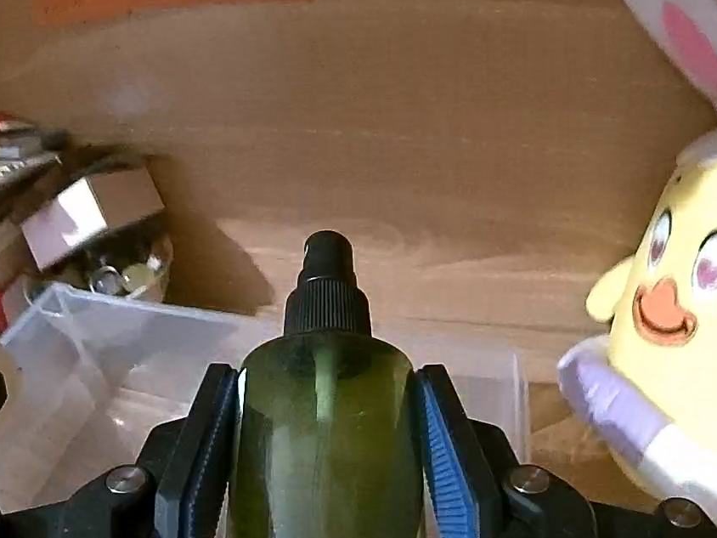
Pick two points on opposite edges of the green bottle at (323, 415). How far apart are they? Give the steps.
Real span ≈ 3.5 cm
Opposite edges: (240, 419), (410, 412)
Span in the image = √((410 − 240)² + (419 − 412)²) = 170 px
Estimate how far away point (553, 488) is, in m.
0.073
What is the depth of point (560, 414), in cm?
27.8
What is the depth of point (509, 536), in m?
0.068
